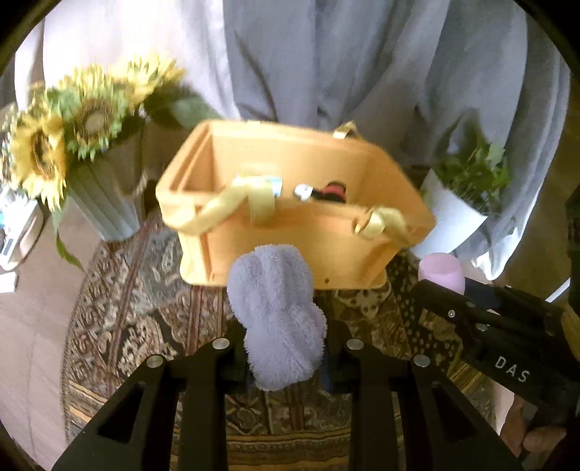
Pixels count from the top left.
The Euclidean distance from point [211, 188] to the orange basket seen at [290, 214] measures 20.0 centimeters.
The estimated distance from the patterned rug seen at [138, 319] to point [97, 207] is 15.7 centimeters.
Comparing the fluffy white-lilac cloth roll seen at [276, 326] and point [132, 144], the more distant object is point [132, 144].
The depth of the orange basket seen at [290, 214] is 18.5 centimeters.
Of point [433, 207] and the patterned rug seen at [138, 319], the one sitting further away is point [433, 207].
